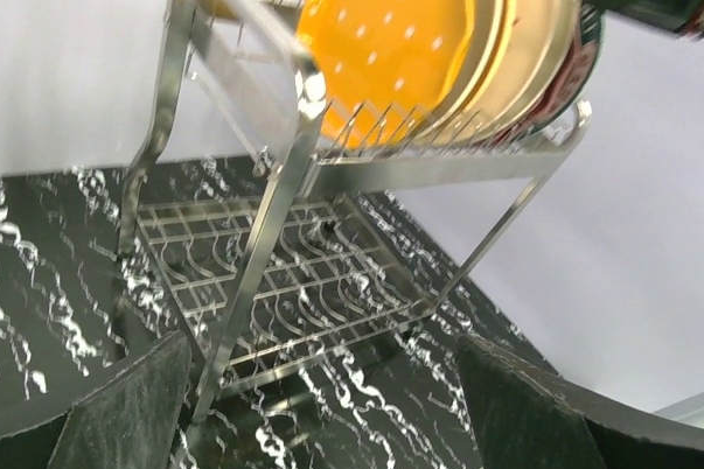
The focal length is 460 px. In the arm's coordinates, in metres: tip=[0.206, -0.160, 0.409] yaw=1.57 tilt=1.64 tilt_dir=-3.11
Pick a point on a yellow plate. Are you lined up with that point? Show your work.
Yellow plate: at (385, 53)
Where the gripper would land if lowered straight down: below the picture
Gap right in the picture ~ 0.048 m
Gap up in the picture ~ 0.326 m
Picture right, in the arm's axes = (cos(yaw), sin(yaw)) = (cos(1.57), sin(1.57)) = (0.001, 1.000)
Picture up, in the arm's axes = (-sin(yaw), cos(yaw)) = (-1.000, 0.001)
Move = gap right * picture right + gap up * picture up = 0.048 * (0.001, 1.000) + 0.326 * (-1.000, 0.001) = (-0.326, 0.048) m
Target = tip + move = (0.206, -0.160) + (-0.326, 0.048) = (-0.120, -0.112) m
Distance to move = sqrt((-0.326)**2 + 0.048**2) = 0.330 m
Lined up (within 0.02 m)? 0.330 >= 0.02, so no
